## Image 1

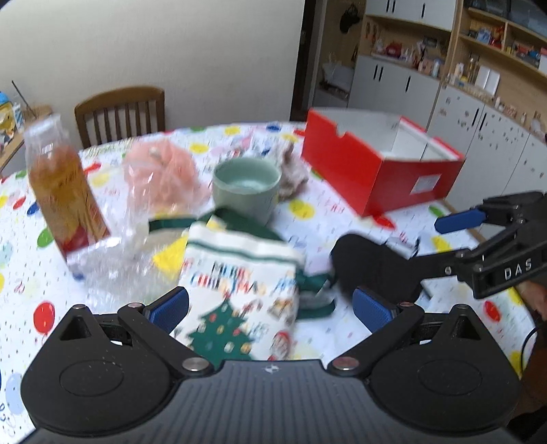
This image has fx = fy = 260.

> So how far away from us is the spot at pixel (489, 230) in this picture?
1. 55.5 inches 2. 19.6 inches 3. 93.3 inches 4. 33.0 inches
1
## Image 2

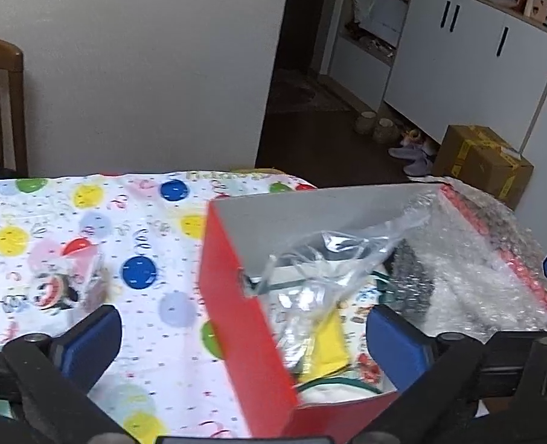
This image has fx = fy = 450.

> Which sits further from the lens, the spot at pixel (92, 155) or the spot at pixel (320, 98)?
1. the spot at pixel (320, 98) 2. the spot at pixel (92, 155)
1
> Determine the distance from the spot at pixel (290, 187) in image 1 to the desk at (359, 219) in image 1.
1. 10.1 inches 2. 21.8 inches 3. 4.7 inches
3
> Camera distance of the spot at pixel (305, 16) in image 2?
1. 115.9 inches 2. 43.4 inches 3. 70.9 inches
1
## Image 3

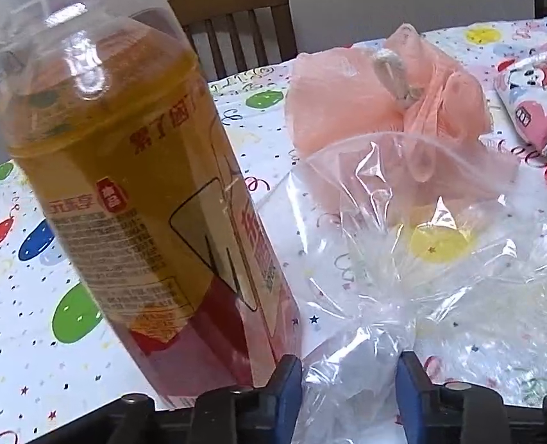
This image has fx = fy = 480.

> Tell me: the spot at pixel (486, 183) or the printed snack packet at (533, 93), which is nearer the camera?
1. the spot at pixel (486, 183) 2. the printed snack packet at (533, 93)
1
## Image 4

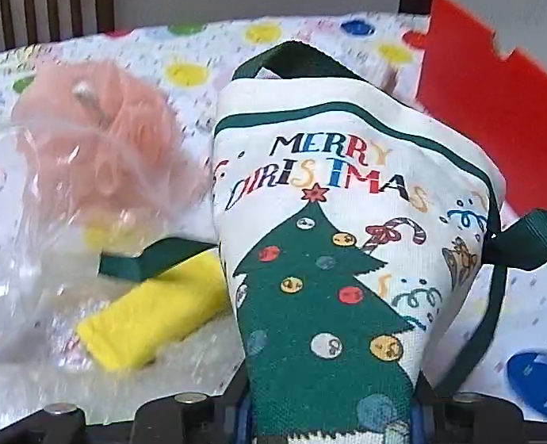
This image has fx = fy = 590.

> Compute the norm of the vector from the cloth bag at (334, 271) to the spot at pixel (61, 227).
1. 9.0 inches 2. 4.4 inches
1
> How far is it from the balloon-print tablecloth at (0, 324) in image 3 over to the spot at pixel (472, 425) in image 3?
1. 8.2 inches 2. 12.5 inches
2
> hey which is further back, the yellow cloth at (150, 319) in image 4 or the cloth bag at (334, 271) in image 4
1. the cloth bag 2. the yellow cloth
2
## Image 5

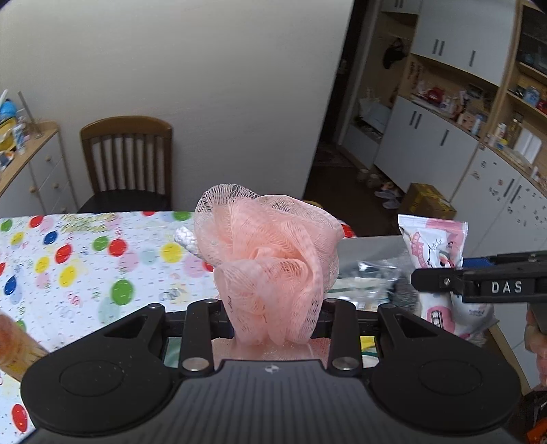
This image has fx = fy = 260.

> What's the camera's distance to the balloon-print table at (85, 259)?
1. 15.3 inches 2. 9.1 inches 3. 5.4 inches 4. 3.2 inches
1
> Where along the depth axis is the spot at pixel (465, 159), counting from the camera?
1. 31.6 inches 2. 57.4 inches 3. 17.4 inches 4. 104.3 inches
2
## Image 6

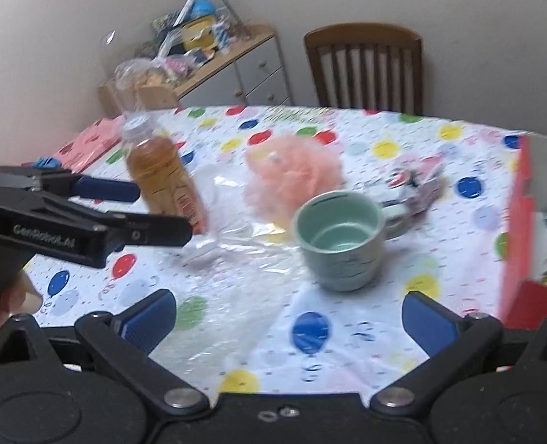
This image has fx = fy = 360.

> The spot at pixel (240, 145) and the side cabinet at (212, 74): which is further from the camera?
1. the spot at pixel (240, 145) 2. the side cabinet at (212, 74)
2
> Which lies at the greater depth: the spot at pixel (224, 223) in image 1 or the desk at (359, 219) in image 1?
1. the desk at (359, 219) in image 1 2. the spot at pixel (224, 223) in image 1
1
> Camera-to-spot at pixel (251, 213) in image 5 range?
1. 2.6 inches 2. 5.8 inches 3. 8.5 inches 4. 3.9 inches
4
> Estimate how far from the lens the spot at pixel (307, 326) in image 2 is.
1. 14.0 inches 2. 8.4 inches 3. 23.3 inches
1
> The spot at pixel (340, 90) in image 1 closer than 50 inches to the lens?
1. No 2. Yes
1
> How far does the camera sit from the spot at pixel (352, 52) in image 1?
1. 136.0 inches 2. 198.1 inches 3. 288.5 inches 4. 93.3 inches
4
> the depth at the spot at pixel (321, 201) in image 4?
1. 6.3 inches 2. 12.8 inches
1
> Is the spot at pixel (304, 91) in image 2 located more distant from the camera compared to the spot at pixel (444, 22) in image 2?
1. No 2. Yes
2
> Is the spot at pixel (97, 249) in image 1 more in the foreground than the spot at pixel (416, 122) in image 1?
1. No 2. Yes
2
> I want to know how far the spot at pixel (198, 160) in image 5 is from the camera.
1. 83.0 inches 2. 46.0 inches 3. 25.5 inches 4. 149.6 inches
2
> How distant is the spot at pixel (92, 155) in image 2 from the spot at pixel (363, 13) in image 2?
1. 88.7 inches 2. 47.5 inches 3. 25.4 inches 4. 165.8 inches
1
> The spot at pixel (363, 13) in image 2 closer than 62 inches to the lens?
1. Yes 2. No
2
